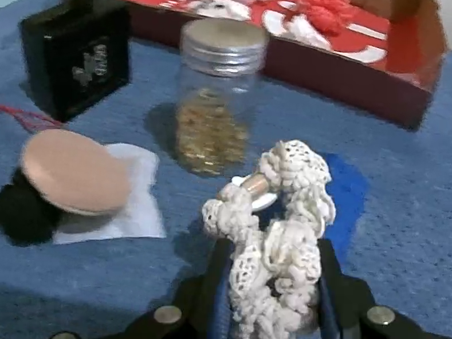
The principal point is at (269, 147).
What translation vector, in centimeters, points from the camera to the jar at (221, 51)? Axes: x right, y down, z forward.
(-2.2, -4.8, 14.9)
